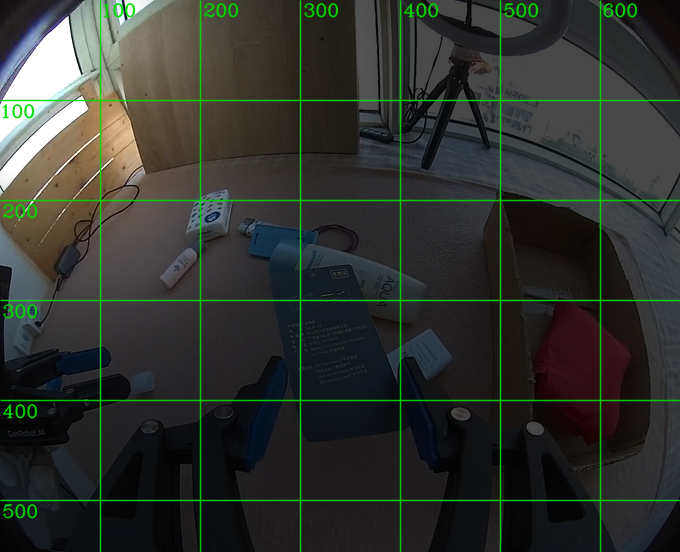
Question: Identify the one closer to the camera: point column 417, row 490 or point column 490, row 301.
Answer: Point column 417, row 490 is closer to the camera.

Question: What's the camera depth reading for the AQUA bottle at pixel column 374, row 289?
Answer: Approximately 8.6 inches.

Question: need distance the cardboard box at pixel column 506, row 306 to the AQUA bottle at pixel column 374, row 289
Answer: They're about 4.5 inches apart.

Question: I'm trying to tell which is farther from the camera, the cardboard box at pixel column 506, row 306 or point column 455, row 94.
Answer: Point column 455, row 94 is farther.

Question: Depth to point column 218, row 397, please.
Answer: 7.9 inches or so.

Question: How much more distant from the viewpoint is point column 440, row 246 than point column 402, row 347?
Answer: By about 3.1 inches.

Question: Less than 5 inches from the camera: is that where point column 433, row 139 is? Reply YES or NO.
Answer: NO

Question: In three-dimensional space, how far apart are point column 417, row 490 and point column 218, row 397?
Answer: The distance is about 7.2 inches.

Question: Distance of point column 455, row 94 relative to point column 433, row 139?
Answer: Close to 3.5 inches.

